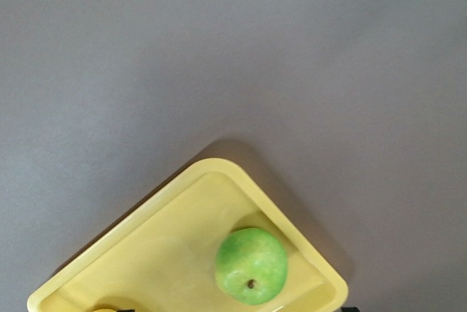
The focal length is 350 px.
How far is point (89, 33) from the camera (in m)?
0.304
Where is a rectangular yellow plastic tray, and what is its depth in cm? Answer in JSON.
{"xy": [150, 265], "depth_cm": 43.3}
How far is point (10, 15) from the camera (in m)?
0.295
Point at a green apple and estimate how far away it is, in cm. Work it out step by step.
Pixel: (252, 256)
Endpoints: (235, 298), (268, 232)
Apparent size = sqrt((268 - 235)^2 + (298 - 232)^2) = 74 px
Physical size ≈ 7.9 cm
Distance from the camera = focal length * physical size / apparent size = 350 * 7.9 / 74 = 37.4 cm
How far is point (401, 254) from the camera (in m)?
0.444
